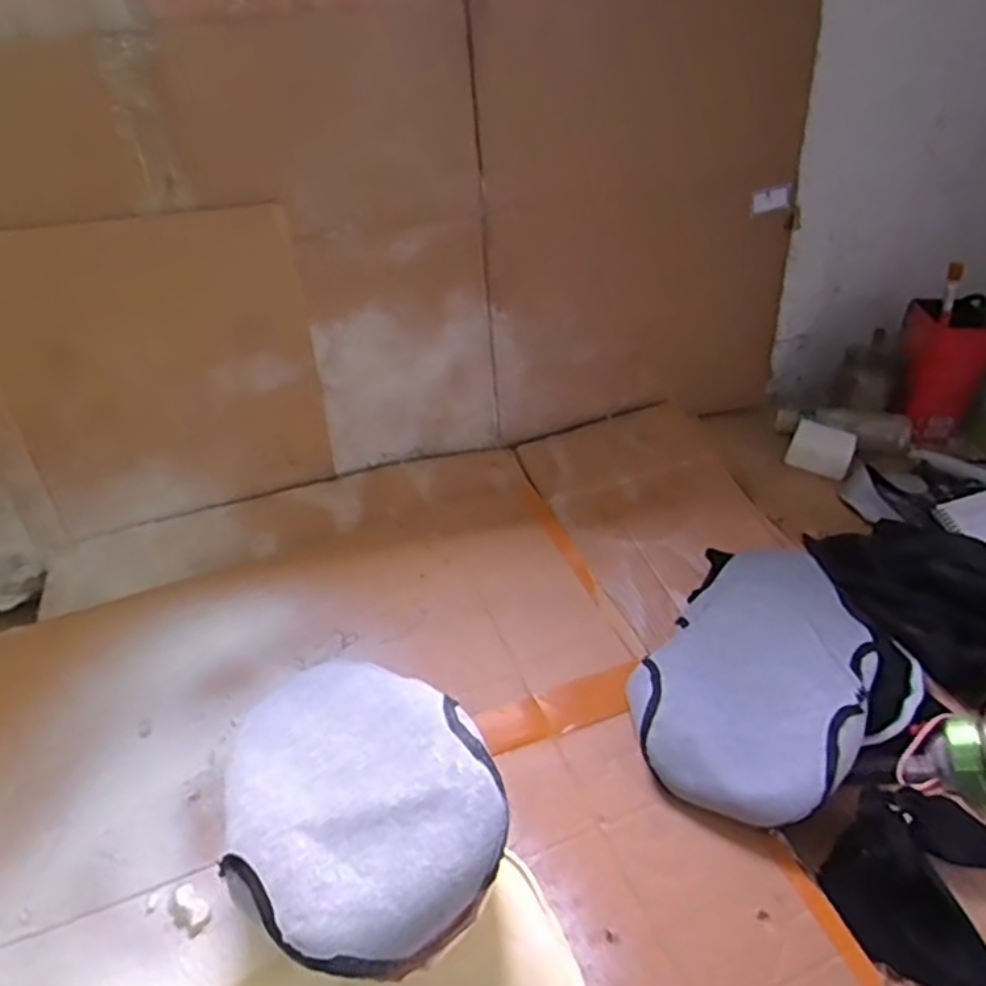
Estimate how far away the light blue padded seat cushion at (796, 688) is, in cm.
80.8
